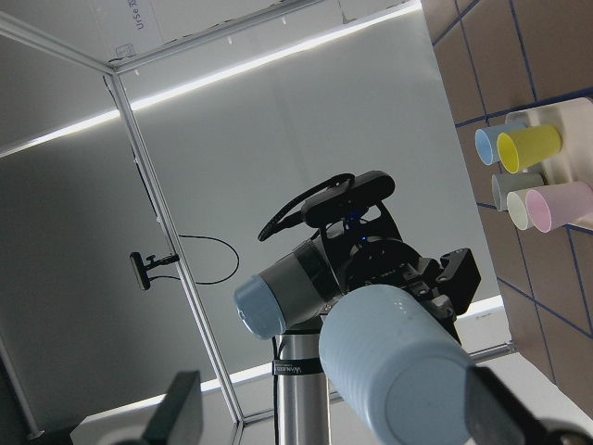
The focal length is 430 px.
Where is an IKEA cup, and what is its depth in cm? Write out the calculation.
Position in the image: (525, 147)
Edges: (522, 129), (536, 162)
Size in the image = sqrt((536 - 522)^2 + (162 - 129)^2) = 36 px
Real size: about 6.5 cm
Distance from the camera = focal length * real size / size in the image = 430 * 6.5 / 36 = 77.6 cm
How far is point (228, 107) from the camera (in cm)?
248.4
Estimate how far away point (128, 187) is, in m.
2.528
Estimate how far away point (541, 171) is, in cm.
83.7
